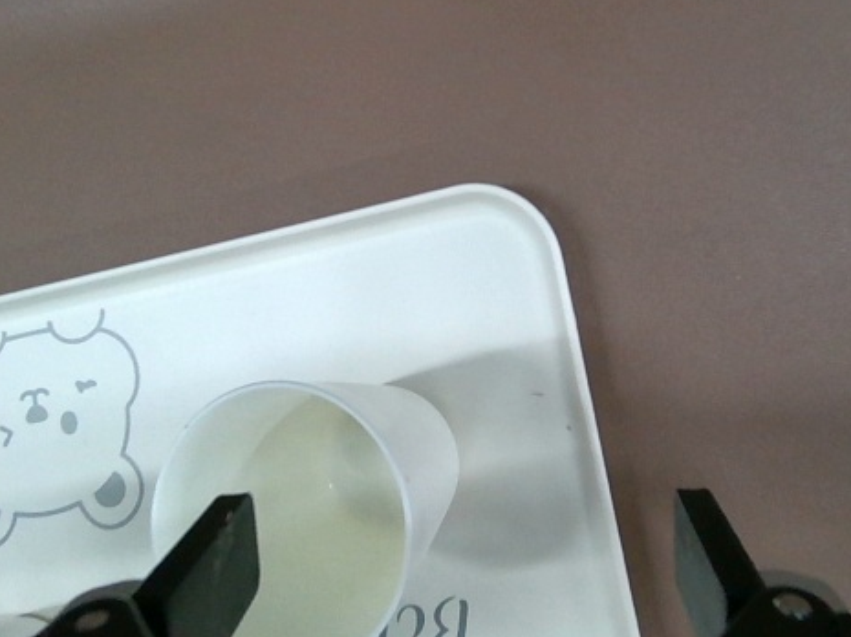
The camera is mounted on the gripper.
Holding the gripper in place, would the cup @ (346, 469) need a rightward shift to come in line with it? Yes.
moving the gripper 45 mm forward: do the fingertips end up past the tray @ (430, 295)? No.
To put the cup @ (346, 469) at the tray @ (430, 295), which way in the frame must it move? Answer with up or down. Up.
To back off from the tray @ (430, 295), should the gripper slide right or left? Right.
